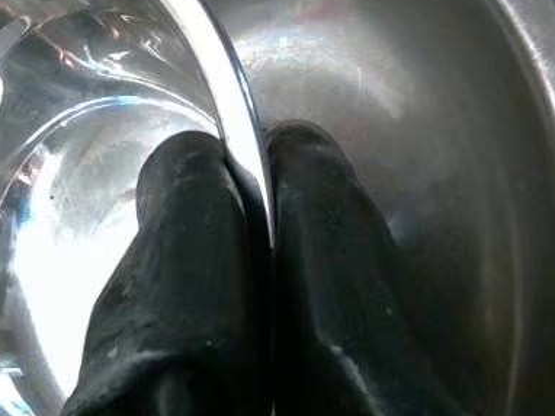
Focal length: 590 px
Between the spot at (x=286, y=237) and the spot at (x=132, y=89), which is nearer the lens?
spot at (x=286, y=237)

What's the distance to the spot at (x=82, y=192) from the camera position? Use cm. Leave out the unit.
15.8

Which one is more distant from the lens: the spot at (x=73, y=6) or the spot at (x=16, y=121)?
spot at (x=16, y=121)

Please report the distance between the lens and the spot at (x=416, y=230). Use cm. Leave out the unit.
12.0

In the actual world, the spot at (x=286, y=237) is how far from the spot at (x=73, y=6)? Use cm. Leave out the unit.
9.2

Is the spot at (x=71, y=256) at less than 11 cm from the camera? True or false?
false

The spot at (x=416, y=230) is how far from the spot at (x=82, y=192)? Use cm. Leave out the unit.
9.0

